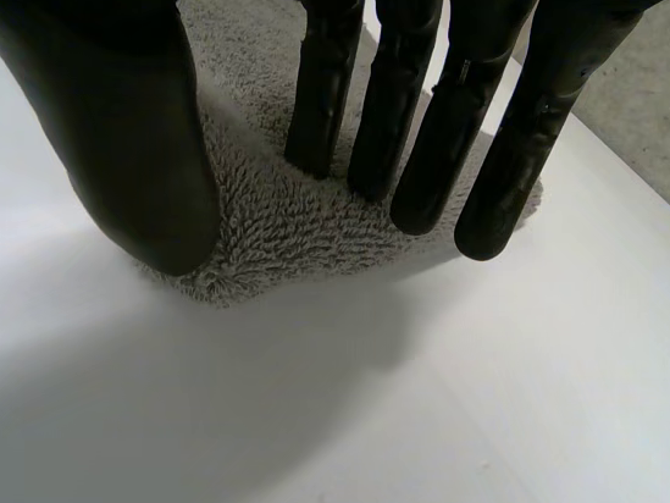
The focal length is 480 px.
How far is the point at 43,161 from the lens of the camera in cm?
13.7

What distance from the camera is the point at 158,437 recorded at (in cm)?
10.9

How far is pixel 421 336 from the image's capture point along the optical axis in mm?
179

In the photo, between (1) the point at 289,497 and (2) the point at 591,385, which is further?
(2) the point at 591,385

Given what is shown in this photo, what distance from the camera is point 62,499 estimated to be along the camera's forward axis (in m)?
0.09

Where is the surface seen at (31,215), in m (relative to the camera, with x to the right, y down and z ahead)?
(-0.080, -0.010, 0.126)

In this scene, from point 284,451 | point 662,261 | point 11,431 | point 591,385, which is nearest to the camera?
point 11,431

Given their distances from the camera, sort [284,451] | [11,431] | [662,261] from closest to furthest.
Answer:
[11,431] < [284,451] < [662,261]

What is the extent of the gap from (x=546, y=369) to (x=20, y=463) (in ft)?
0.63

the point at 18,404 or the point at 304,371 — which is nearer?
the point at 18,404

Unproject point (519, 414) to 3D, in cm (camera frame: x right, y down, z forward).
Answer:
(6.9, 6.1, 18.0)

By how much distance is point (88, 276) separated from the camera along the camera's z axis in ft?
0.41

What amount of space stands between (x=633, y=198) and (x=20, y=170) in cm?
53.3

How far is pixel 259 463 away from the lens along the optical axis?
0.12 meters

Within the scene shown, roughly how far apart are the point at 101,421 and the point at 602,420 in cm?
19.8

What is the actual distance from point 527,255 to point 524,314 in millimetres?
54

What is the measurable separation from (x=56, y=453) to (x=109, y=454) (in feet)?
0.03

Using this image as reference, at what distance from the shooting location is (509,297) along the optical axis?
23.0 cm

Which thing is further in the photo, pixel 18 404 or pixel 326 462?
pixel 326 462

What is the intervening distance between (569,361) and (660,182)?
18.33 inches

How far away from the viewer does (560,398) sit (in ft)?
0.66

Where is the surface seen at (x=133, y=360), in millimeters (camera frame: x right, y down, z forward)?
(-49, 27, 117)

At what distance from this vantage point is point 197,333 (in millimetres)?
129
